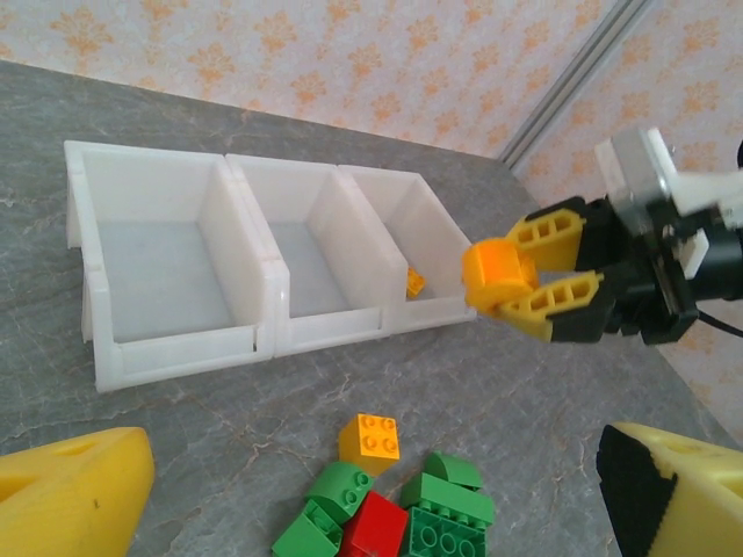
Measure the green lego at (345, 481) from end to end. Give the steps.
Real size ≈ 3.5 cm
Endpoints: (325, 510), (357, 466)
Size in pixels = sqrt((357 - 325)^2 + (510 - 466)^2) = 54 px
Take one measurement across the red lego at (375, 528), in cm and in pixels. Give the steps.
Real size ≈ 3.7 cm
Endpoints: (349, 522), (403, 535)
Size in pixels = sqrt((403 - 349)^2 + (535 - 522)^2) = 56 px
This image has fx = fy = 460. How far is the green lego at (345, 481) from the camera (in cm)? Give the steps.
Distance from the camera = focal length * real size / size in pixels = 460 * 3.5 / 54 = 29.8 cm
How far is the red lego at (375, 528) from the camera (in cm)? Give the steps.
Distance from the camera = focal length * real size / size in pixels = 460 * 3.7 / 56 = 30.4 cm
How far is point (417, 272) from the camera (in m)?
0.550
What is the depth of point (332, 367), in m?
0.406
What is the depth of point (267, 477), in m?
0.319
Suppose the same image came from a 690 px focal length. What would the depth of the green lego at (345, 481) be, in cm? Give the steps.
Distance from the camera = focal length * real size / size in pixels = 690 * 3.5 / 54 = 44.7 cm
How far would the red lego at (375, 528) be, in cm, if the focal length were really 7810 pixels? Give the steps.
Distance from the camera = focal length * real size / size in pixels = 7810 * 3.7 / 56 = 516.0 cm
